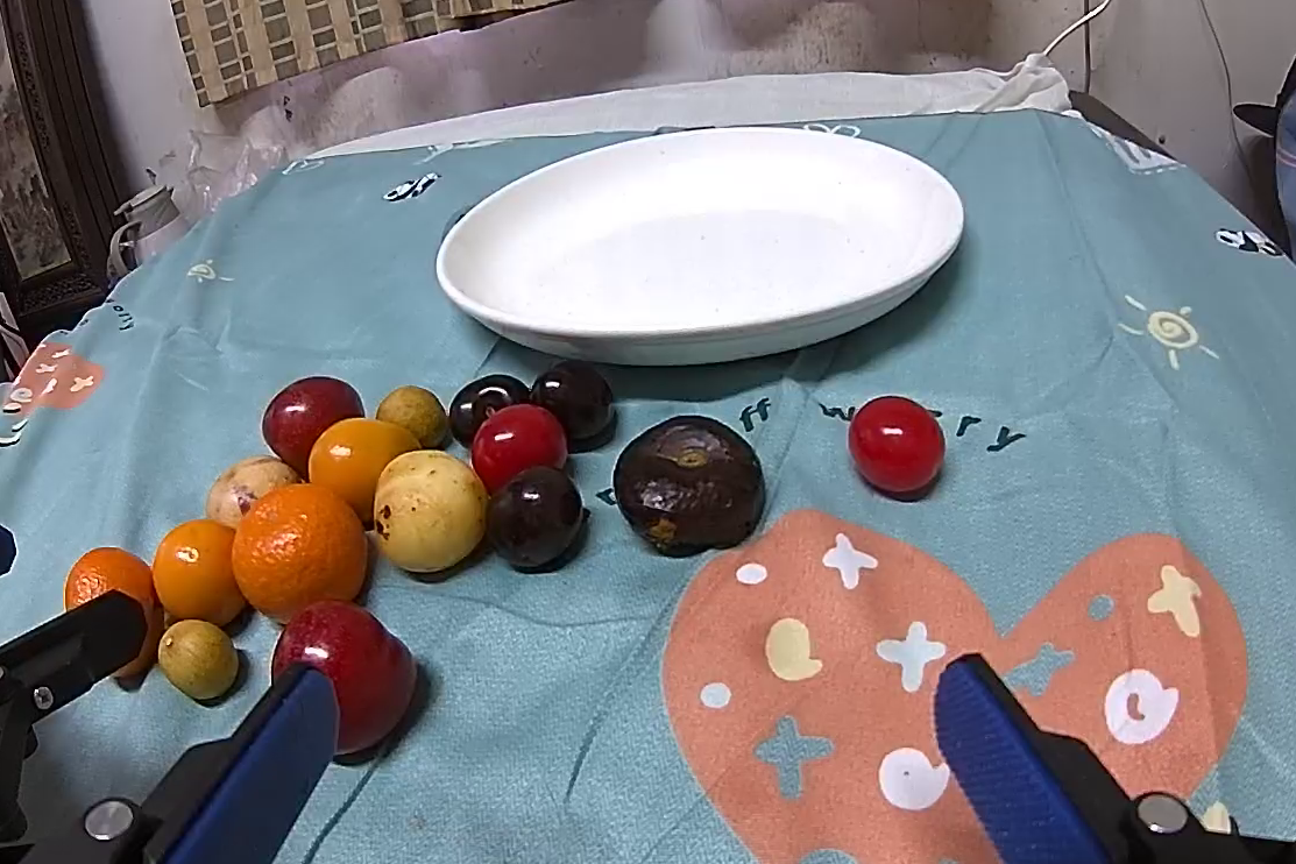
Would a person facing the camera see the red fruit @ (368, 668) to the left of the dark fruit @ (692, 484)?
no
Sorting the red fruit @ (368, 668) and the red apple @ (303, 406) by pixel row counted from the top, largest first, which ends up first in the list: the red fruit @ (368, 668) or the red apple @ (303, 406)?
the red fruit
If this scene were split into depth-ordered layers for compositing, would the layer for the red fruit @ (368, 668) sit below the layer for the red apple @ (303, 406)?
no
